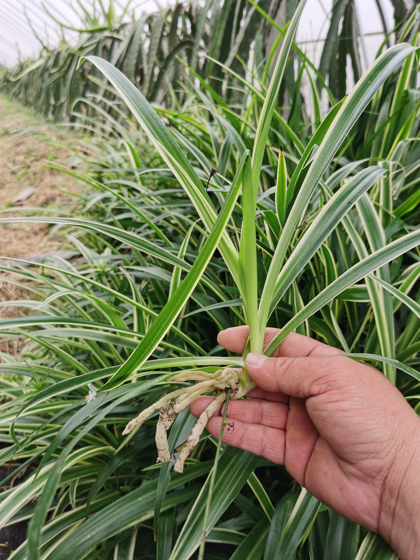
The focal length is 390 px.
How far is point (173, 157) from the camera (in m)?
0.25
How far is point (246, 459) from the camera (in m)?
0.30
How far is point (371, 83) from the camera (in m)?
0.24
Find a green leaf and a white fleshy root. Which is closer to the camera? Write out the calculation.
Green leaf: at (180, 291), depth ≈ 21.3 cm
White fleshy root: at (183, 402), depth ≈ 24.2 cm
Compare the depths: 21.3 < 24.2
Closer to the camera: green leaf
